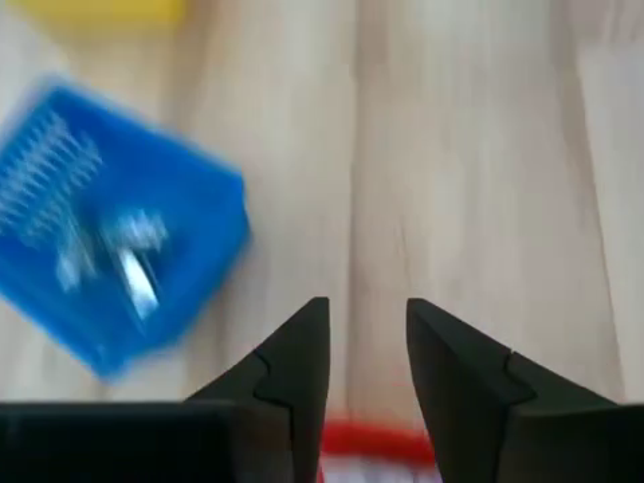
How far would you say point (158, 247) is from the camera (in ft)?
0.87

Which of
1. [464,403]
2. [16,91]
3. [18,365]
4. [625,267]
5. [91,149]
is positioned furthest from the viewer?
[16,91]

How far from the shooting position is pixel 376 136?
26.8cm

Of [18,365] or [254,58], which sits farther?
[254,58]

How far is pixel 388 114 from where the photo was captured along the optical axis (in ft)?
0.89

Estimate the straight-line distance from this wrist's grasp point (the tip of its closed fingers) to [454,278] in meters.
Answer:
0.14

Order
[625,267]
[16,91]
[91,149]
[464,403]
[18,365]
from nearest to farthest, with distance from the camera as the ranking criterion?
[464,403], [625,267], [18,365], [91,149], [16,91]

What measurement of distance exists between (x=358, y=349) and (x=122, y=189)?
0.18 meters

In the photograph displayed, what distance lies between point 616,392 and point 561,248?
0.245 feet

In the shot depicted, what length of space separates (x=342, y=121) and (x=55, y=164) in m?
0.18

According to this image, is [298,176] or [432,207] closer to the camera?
[432,207]

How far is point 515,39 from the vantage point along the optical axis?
10.74 inches

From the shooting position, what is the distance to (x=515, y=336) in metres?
0.22

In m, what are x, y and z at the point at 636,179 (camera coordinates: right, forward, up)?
(0.173, 0.234, 0.034)

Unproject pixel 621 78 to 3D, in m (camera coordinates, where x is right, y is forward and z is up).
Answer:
(0.178, 0.253, 0.097)

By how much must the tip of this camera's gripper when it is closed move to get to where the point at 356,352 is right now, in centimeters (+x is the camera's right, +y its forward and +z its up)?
(0.6, 12.2, -3.9)

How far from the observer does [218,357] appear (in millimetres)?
243

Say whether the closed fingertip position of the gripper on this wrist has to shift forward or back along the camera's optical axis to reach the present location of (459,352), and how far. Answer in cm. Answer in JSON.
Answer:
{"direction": "back", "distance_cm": 3.5}

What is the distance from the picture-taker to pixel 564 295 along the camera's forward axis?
22.2 centimetres

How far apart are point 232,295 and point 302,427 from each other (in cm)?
19.0

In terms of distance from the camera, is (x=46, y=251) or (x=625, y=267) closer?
(x=625, y=267)

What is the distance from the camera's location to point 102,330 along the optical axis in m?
0.22

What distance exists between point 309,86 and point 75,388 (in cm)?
23.3

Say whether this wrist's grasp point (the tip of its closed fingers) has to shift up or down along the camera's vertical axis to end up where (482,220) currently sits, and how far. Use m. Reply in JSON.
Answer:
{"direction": "up", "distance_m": 0.032}

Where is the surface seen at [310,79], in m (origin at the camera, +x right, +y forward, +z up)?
(-0.007, 0.289, 0.107)

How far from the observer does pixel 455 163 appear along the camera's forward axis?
254mm

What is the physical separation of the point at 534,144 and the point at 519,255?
0.07 meters
